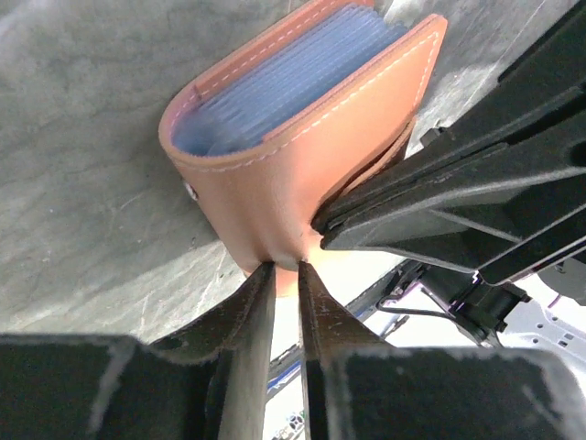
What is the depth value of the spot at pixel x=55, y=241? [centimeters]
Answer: Around 9.7 centimeters.
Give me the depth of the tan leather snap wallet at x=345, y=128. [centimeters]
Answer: Around 10.0 centimeters.
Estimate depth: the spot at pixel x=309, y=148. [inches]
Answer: Around 3.7 inches.
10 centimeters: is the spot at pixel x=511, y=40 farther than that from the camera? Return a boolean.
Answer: True
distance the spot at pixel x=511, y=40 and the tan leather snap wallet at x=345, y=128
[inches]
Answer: Around 7.6 inches.
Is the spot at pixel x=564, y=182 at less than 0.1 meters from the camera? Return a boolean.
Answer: False
